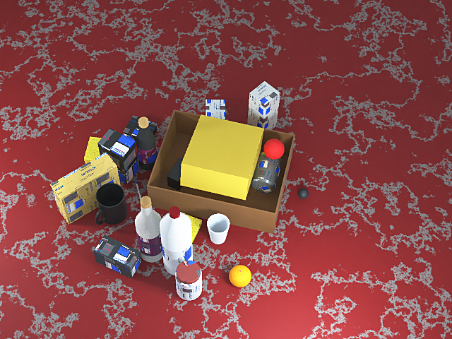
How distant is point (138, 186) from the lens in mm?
2446

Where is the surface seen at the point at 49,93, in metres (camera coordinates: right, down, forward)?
(-0.612, -0.262, 2.650)

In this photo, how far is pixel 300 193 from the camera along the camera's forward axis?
2418 mm

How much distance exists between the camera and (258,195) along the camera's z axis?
8.009 ft

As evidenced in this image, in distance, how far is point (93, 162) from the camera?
7.584ft

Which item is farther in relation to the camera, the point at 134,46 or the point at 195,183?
the point at 134,46

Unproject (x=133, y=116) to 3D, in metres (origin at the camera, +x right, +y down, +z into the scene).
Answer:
(-0.309, -0.176, 2.569)

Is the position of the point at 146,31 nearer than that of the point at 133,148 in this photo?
No

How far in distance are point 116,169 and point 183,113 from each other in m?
0.304

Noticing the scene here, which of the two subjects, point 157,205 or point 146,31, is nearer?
point 157,205

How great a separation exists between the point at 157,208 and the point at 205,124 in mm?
305

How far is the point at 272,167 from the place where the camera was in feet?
7.906

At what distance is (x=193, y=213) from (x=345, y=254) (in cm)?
48.5

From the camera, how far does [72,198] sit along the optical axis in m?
2.278

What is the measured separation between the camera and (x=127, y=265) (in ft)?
7.302

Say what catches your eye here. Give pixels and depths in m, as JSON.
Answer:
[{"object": "box", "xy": [263, 106], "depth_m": 2.429}, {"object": "bottle", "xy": [148, 232], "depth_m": 2.151}]

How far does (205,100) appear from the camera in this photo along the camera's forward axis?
2609 millimetres

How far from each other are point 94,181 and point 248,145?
0.481 meters
